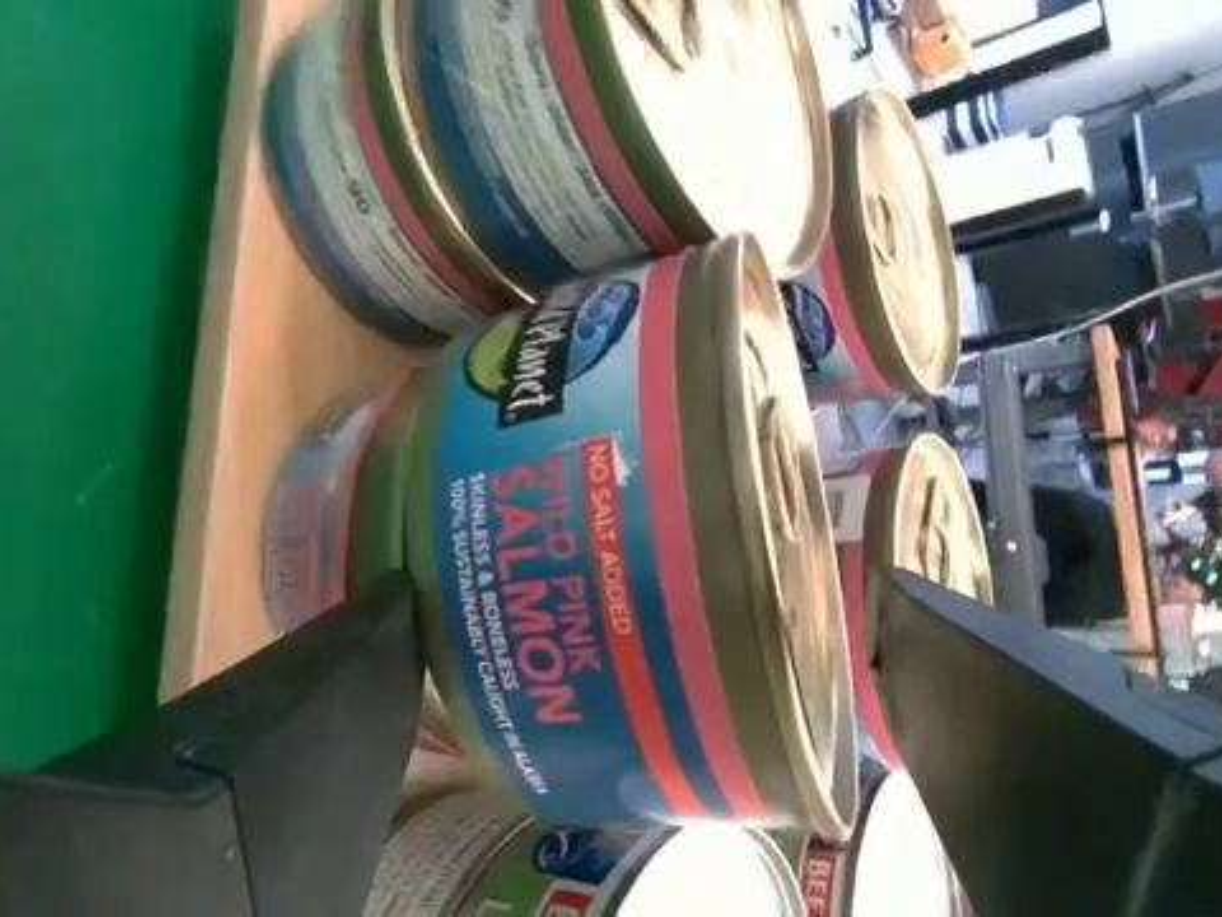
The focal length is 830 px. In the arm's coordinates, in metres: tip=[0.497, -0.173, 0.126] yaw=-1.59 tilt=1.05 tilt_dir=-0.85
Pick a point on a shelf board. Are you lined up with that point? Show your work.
Shelf board: pixel (220, 436)
Going straight down, the gripper lands at: (654, 599)
Error right in the picture: about -0.020 m
Error up in the picture: about 0.032 m
Picture right, in the arm's axes = (cos(yaw), sin(yaw)) = (cos(-1.59), sin(-1.59)) = (-0.019, -1.000)
Picture up, in the arm's axes = (-sin(yaw), cos(yaw)) = (1.000, -0.019)
Move = error right * picture right + error up * picture up = -0.020 * (-0.019, -1.000) + 0.032 * (1.000, -0.019) = (0.032, 0.019) m
New position = tip + move = (0.497, -0.173) + (0.032, 0.019) = (0.529, -0.154) m
Length of the move = sqrt(0.032^2 + 0.019^2) = 0.037 m
Lined up (within 0.02 m)? 0.037 >= 0.02, so no
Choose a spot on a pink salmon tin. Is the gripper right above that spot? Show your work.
Pink salmon tin: pixel (625, 533)
Going straight down, the gripper lands at: (654, 599)
Error right in the picture: about -0.017 m
Error up in the picture: about 0.006 m
Picture right, in the arm's axes = (cos(yaw), sin(yaw)) = (cos(-1.59), sin(-1.59)) = (-0.019, -1.000)
Picture up, in the arm's axes = (-sin(yaw), cos(yaw)) = (1.000, -0.019)
Move = error right * picture right + error up * picture up = -0.017 * (-0.019, -1.000) + 0.006 * (1.000, -0.019) = (0.006, 0.017) m
New position = tip + move = (0.497, -0.173) + (0.006, 0.017) = (0.503, -0.156) m
Length of the move = sqrt(0.006^2 + 0.017^2) = 0.018 m
Lined up (within 0.02 m)? 0.018 < 0.02, so yes
